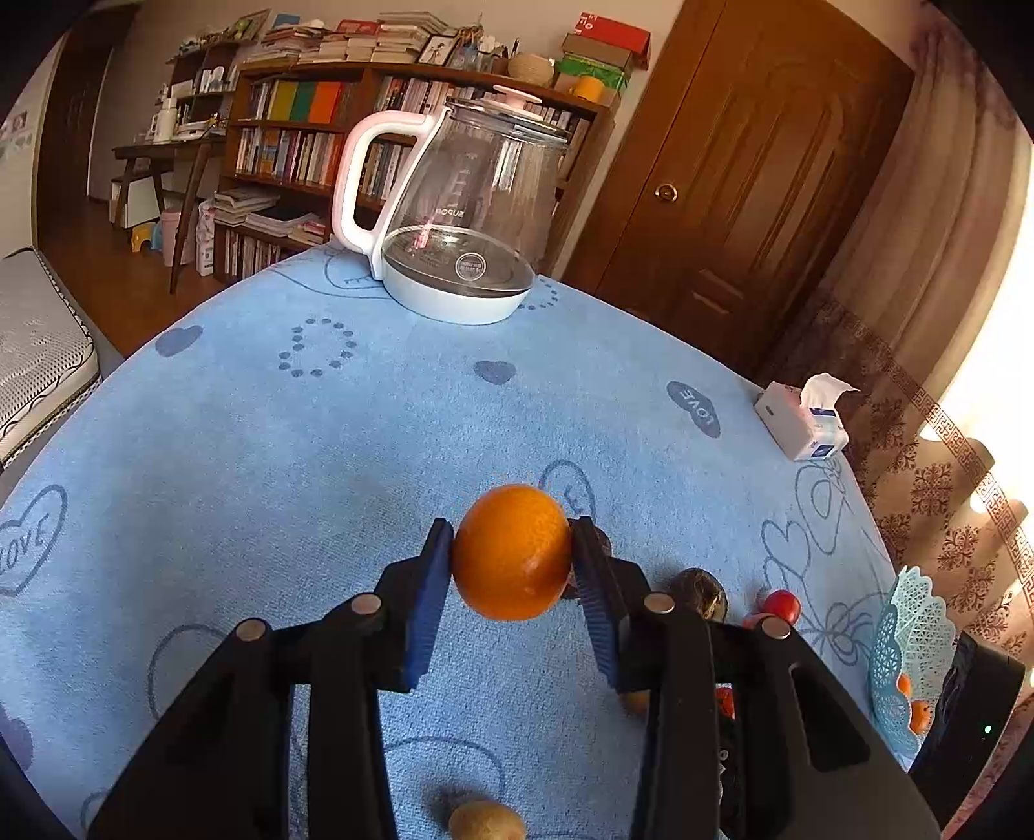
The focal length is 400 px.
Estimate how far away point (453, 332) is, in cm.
31.5
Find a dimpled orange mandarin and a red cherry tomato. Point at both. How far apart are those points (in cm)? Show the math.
Dimpled orange mandarin: pixel (511, 546), depth ≈ 10.0 cm
Red cherry tomato: pixel (780, 602), depth ≈ 20.0 cm
Offset in the image plane ≈ 19.7 cm
Depth offset = 20.0 - 10.0 = 10.0 cm
Straight-line distance = √(offset in the image plane² + depth offset²) = √(19.7² + 10.0²) = 22.1 cm
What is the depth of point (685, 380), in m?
0.41
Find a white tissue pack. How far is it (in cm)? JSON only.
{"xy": [802, 418], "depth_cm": 36.4}
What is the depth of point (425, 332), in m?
0.30
